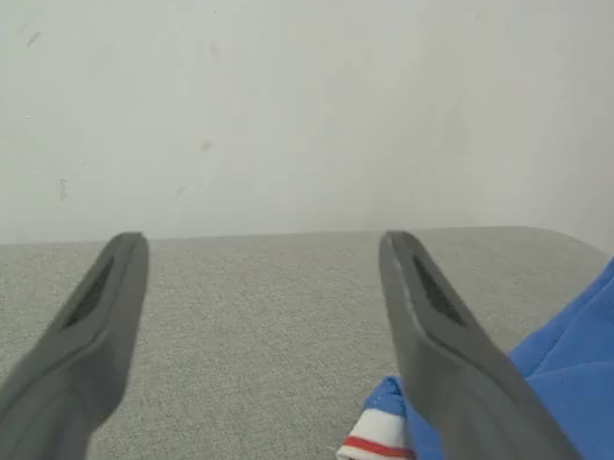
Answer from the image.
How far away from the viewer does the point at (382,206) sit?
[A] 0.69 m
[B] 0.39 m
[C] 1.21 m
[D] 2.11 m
[A]
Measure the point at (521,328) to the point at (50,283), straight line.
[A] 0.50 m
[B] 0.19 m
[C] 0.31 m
[C]
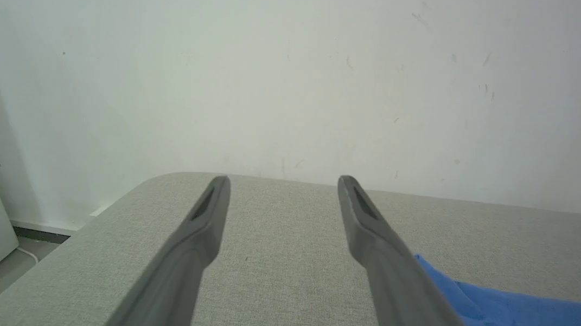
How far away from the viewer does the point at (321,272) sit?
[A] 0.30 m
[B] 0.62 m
[A]
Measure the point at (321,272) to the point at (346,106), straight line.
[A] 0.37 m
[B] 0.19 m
[A]
